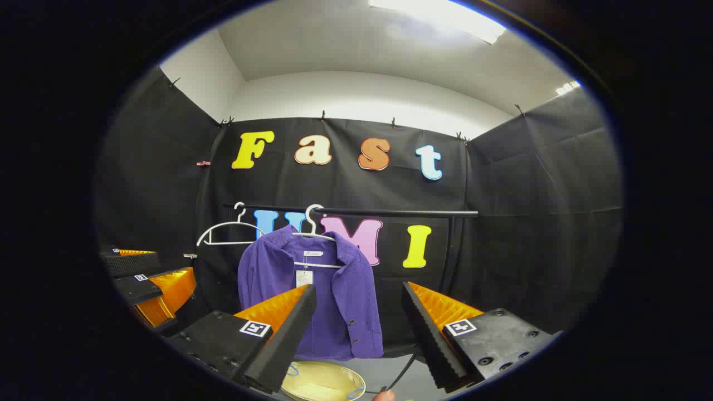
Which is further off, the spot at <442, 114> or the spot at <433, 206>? the spot at <442, 114>
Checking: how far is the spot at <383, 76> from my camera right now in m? 1.44 m
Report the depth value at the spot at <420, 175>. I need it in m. 1.08 m
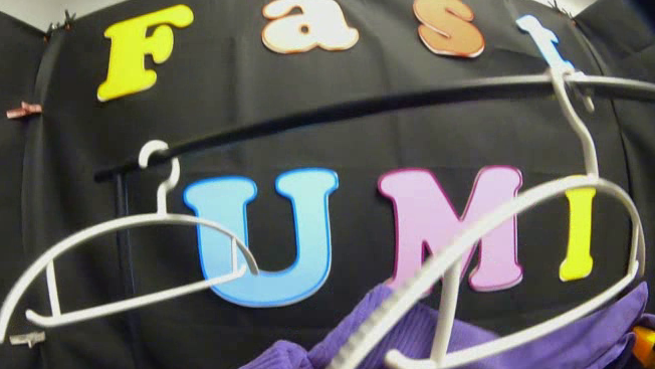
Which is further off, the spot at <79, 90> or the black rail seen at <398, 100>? the spot at <79, 90>
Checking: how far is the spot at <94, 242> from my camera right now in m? 0.62 m
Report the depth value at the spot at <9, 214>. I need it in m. 0.52 m
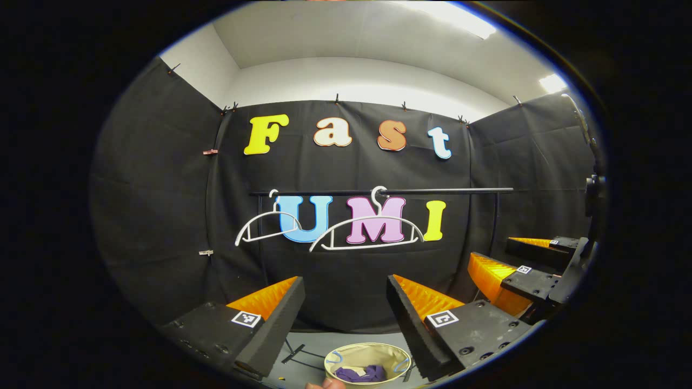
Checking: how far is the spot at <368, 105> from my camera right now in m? 1.06 m
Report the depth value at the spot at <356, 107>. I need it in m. 1.05 m
